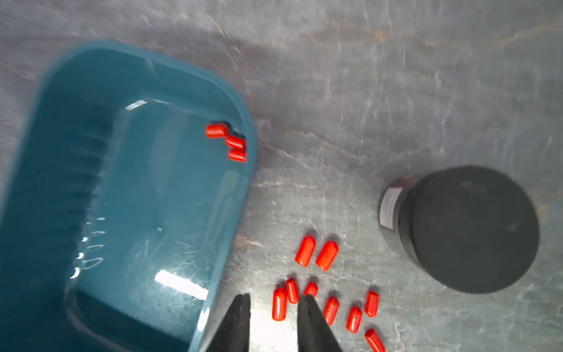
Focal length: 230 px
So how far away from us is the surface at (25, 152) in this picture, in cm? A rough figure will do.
About 15 cm

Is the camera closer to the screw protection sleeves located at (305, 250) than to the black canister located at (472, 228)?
Nope

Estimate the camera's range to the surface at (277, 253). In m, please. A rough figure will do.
About 0.20 m

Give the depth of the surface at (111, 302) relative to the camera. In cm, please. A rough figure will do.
About 21 cm

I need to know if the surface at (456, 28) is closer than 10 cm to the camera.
Nope

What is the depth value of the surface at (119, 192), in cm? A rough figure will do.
About 21 cm

